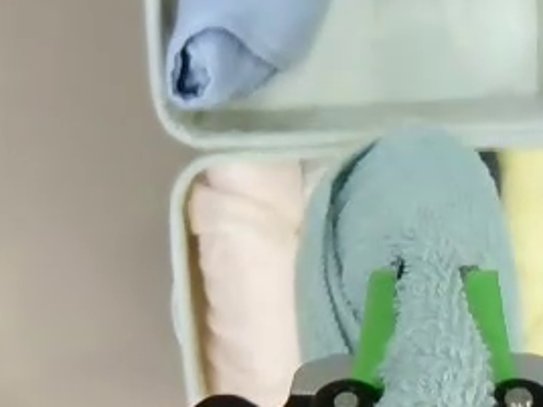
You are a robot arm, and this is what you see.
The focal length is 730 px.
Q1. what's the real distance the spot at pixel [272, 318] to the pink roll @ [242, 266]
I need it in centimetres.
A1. 4.1 centimetres

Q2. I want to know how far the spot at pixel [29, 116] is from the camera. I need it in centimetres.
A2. 54.2 centimetres

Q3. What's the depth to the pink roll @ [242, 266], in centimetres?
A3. 45.6 centimetres

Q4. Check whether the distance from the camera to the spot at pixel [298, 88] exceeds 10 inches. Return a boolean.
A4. true

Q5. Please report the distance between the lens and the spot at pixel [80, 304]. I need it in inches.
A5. 22.4 inches

